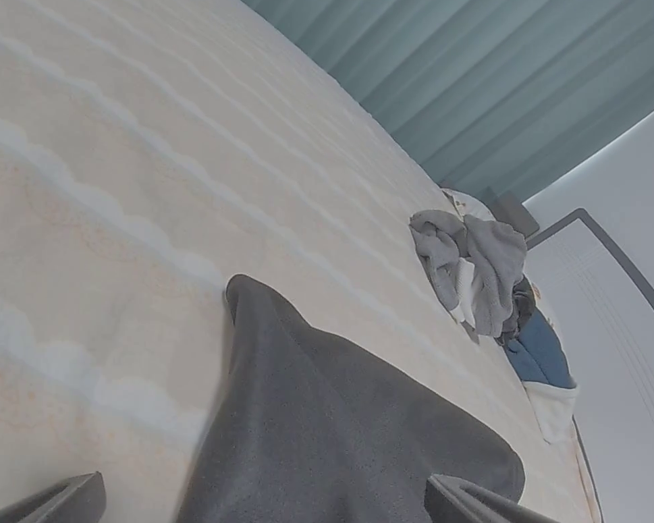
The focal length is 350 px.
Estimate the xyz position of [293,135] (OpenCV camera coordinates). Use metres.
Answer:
(-0.034, -0.143, 0.392)

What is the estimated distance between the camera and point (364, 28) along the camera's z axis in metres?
1.30

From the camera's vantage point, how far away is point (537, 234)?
1462 millimetres

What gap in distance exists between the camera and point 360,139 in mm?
693

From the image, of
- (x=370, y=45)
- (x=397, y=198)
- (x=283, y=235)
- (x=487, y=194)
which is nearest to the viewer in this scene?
(x=283, y=235)

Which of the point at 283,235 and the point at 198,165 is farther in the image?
the point at 283,235

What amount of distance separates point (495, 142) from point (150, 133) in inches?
65.48

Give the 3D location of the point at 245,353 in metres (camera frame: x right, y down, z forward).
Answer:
(-0.034, 0.039, 0.141)

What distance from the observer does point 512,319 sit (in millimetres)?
610

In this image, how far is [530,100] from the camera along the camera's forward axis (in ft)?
4.62

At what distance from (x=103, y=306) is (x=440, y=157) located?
168.1cm

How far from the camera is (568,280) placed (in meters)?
1.22

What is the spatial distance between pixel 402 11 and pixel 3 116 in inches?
59.89

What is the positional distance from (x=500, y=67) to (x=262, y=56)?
1.23m

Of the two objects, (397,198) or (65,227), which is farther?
(397,198)

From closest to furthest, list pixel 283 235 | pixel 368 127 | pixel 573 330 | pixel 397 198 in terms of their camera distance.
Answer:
pixel 283 235 < pixel 397 198 < pixel 368 127 < pixel 573 330

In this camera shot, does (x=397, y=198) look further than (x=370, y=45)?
No

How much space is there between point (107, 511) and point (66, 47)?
11.07 inches

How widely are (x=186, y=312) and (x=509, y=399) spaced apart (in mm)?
512

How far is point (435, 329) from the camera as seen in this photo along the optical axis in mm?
374

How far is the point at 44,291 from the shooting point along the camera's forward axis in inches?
3.87

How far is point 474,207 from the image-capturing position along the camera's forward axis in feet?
4.17

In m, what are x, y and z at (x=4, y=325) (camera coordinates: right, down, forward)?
(-0.101, 0.017, 0.080)
